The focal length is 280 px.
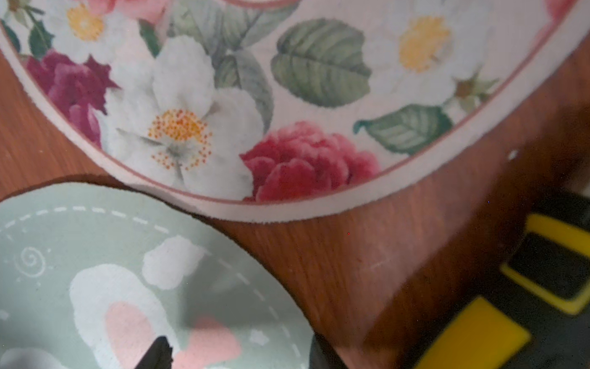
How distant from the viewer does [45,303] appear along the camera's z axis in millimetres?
98

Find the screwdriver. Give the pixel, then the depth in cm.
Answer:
(485, 337), 7.9 cm

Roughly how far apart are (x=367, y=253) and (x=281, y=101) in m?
0.053

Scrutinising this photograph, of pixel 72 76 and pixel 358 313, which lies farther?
pixel 358 313

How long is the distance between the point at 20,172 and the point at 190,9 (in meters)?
0.082

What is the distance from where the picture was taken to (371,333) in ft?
0.338

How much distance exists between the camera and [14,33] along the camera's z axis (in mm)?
75

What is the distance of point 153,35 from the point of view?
78mm

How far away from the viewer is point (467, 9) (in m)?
0.080

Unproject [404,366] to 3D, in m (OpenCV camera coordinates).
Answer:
(0.034, 0.054, 0.096)

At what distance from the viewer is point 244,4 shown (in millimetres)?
77

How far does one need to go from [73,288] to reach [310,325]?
0.093 metres

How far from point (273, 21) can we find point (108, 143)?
0.062 metres

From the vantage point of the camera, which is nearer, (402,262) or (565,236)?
(565,236)

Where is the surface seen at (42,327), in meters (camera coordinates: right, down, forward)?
(-0.107, 0.057, 0.101)

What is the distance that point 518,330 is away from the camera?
0.249 ft

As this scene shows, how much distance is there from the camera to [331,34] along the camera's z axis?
3.14 inches
